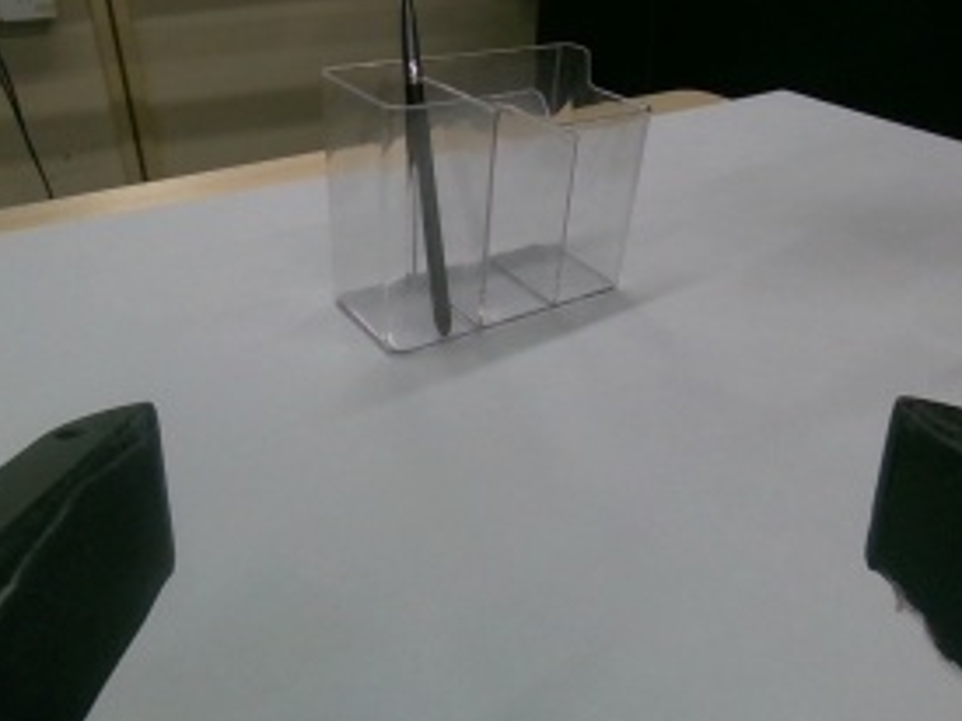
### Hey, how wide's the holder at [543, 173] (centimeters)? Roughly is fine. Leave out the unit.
14

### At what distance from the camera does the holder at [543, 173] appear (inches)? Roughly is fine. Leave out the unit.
12

